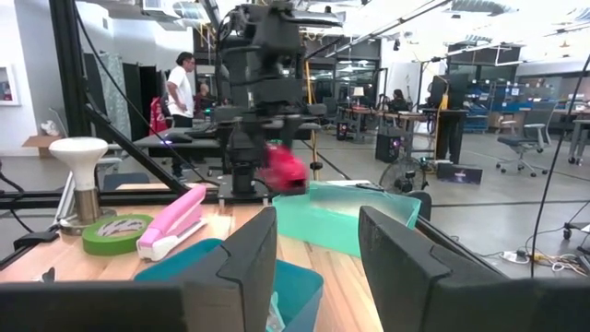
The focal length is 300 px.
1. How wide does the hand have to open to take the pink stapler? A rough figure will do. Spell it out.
Sixty-six millimetres
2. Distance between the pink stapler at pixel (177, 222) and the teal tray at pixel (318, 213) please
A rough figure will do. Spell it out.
Two hundred forty-nine millimetres
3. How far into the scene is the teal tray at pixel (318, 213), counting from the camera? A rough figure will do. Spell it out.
Five hundred thirty-one millimetres
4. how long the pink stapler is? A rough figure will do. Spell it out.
One hundred forty-seven millimetres
